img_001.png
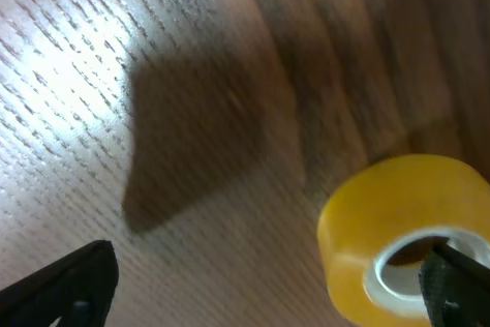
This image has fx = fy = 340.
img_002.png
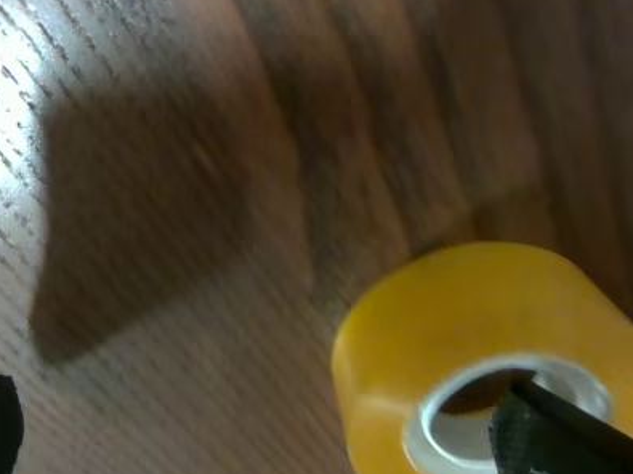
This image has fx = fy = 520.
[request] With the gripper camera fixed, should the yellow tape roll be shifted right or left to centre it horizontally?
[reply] left
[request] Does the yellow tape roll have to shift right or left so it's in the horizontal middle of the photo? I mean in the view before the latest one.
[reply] left
